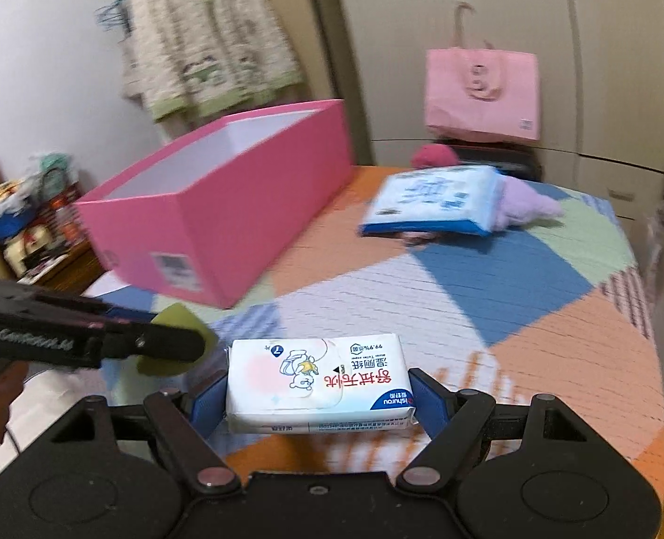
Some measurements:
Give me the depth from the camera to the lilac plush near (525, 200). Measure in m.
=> About 0.28m
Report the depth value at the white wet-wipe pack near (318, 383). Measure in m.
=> About 0.13m
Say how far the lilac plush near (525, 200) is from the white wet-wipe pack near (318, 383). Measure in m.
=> About 0.26m
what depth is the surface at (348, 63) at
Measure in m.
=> About 1.11m
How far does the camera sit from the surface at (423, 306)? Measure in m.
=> About 0.24m
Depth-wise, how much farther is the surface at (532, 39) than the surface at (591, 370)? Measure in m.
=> About 0.54m
